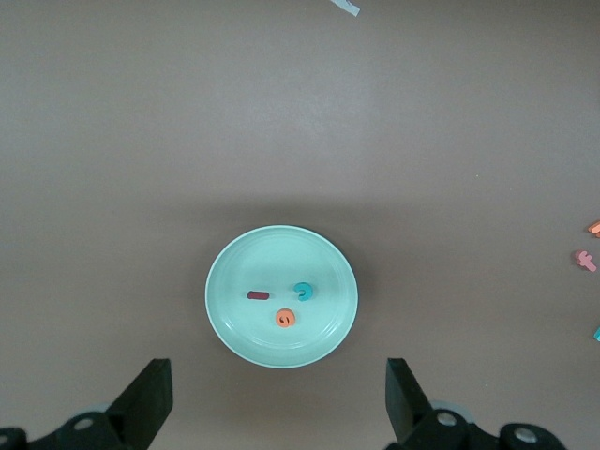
### Along the viewing direction, how far away is pixel <262, 81>? Measure in inches. Roughly is fine. Use a full sentence.
Pixel <262, 81> sits 17 in from the camera.

### Give the 3D distance separating pixel <250, 85> and pixel <79, 50>. Measure in inches. Roughly is fine. Use a full sentence.
The segment joining pixel <250, 85> and pixel <79, 50> has a length of 8 in.

### How far back from the lens is pixel <456, 337>? Measure in inches. Roughly is fine. Use a full sentence.
The range from the camera to pixel <456, 337> is 20 in.

### Farther one, pixel <247, 376> or pixel <79, 50>? Use a full sentence.
Checking pixel <247, 376> against pixel <79, 50>, the farther from the camera turns out to be pixel <247, 376>.

### Which one is more distant from the lens: pixel <250, 85> or pixel <500, 382>? Use a full sentence.
Of pixel <250, 85> and pixel <500, 382>, the one with the larger depth is pixel <500, 382>.

